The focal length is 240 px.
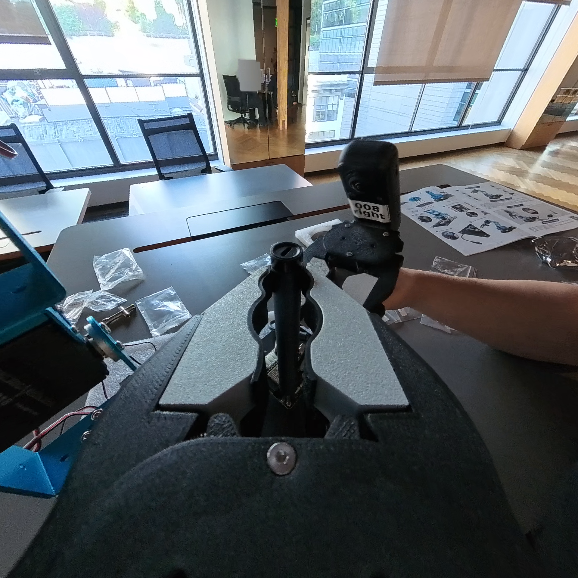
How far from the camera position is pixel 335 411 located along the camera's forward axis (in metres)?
0.069

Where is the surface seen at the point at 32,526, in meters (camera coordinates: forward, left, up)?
(0.208, 0.220, -0.204)

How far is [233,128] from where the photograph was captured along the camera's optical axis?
2.583m

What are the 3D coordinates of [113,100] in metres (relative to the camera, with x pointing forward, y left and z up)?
(2.534, 1.832, 1.964)

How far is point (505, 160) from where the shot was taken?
418.8 cm

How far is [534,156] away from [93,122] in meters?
6.736

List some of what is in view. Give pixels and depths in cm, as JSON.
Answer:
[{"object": "black screwdriver", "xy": [287, 312], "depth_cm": 14.4}]

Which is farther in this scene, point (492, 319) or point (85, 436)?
point (492, 319)

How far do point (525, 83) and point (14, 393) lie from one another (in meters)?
7.145

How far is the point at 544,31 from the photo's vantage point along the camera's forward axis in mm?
3942

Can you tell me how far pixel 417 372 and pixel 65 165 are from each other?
3900 millimetres

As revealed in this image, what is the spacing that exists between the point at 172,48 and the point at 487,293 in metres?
3.584

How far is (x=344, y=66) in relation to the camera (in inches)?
126.19

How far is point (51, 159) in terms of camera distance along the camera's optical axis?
2.625 meters

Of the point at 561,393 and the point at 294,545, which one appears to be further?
the point at 561,393

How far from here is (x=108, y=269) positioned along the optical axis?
44.7cm

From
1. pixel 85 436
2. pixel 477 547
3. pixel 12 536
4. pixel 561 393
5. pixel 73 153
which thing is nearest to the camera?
pixel 477 547

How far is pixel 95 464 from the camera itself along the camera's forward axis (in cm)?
5.3
